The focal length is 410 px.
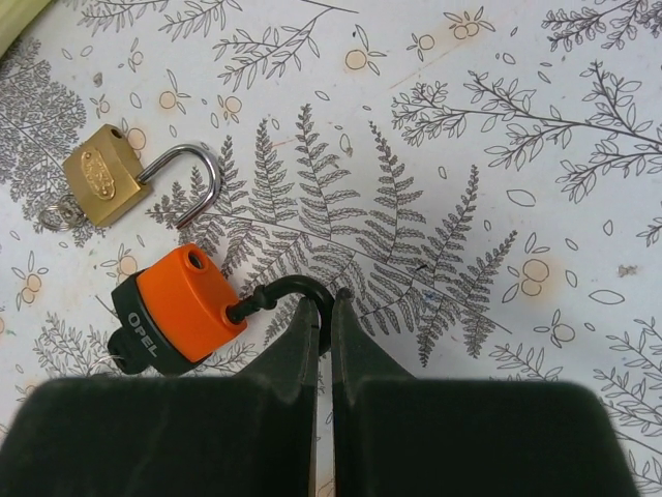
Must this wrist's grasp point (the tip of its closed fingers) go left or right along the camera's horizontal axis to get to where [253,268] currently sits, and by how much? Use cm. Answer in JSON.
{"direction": "left", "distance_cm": 3.2}

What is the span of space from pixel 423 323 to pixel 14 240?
21.2 centimetres

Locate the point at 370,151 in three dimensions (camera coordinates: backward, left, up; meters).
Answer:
(-0.161, -0.016, 0.040)

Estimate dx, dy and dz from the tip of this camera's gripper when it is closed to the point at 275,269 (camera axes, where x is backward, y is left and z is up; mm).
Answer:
(-24, 22, 12)

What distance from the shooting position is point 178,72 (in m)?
0.182

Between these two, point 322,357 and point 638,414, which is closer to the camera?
point 322,357

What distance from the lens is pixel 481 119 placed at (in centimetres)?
14.9

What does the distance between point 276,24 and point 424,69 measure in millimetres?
66

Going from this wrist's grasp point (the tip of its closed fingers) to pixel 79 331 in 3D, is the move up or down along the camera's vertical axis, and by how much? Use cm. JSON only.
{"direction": "down", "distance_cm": 2.1}

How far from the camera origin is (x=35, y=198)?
207mm

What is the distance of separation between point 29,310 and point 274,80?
17.4cm

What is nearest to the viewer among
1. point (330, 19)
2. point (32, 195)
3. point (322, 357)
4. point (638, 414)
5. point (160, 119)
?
point (322, 357)

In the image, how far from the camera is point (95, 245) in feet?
0.649

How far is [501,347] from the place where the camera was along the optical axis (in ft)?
0.493

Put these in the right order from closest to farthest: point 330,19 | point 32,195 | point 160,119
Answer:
point 330,19
point 160,119
point 32,195

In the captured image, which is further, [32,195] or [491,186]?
[32,195]

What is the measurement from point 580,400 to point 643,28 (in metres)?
0.158

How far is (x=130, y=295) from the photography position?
0.159 m

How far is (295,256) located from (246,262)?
0.023 meters

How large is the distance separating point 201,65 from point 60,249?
4.57 inches

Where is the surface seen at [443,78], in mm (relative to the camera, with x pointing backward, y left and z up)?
(-152, -42, 66)

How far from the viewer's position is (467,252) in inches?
6.00

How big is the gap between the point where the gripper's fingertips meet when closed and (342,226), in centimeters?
3.4

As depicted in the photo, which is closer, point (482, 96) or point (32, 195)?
point (482, 96)

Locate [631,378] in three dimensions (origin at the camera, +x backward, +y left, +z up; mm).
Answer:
(-139, -104, -43)

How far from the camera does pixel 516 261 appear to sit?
0.485ft

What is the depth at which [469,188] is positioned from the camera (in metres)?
0.151
